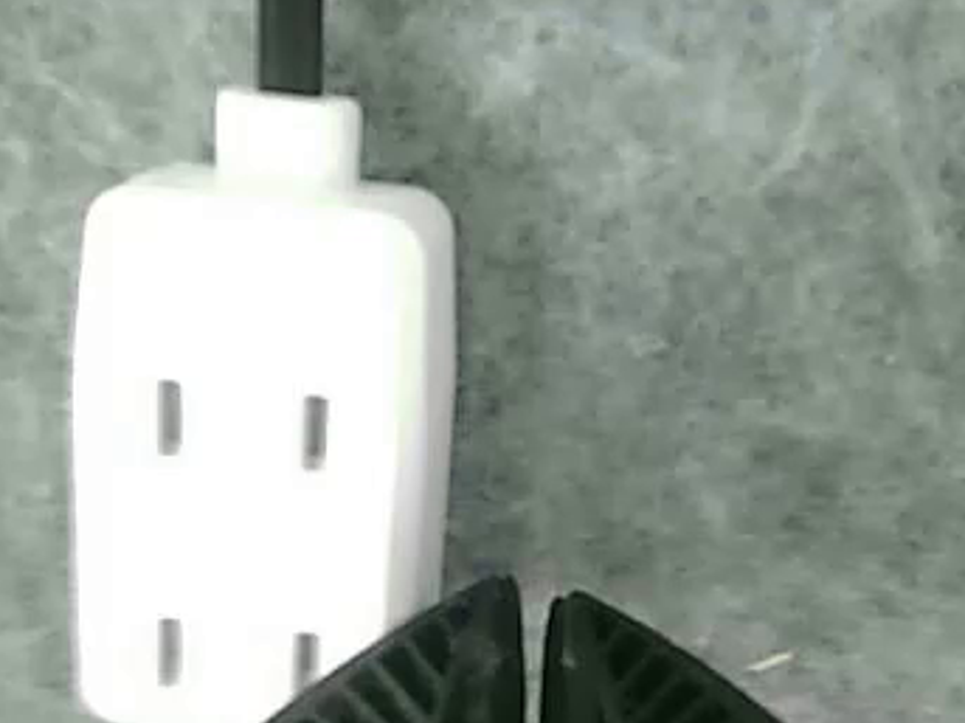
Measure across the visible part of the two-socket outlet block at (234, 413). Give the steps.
Real size ≈ 3.1 cm
Opposite edges: (71, 413), (451, 413)
Size in the image = 451 - 71 = 380 px
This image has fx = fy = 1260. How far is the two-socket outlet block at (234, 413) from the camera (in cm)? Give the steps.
Distance = focal length × real size / size in the image = 1260 × 3.1 / 380 = 10.3 cm
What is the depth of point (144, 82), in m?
0.117
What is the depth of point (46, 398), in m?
0.126
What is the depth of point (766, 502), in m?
0.127
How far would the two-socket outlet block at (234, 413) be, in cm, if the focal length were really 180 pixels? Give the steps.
Distance = focal length × real size / size in the image = 180 × 3.1 / 380 = 1.5 cm
